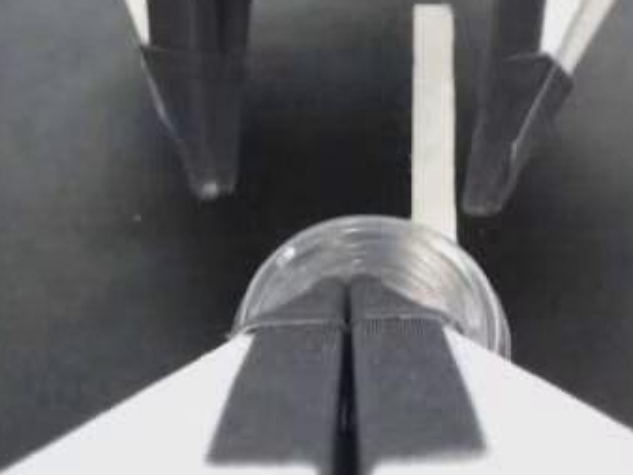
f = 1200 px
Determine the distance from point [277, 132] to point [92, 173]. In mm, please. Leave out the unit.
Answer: 39
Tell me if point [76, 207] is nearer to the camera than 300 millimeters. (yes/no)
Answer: yes
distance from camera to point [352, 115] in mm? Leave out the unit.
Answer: 255
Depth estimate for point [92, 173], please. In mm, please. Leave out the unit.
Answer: 249
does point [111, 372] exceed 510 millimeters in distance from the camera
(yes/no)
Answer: no
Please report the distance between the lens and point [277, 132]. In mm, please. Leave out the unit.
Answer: 253
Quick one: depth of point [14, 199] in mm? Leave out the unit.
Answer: 246
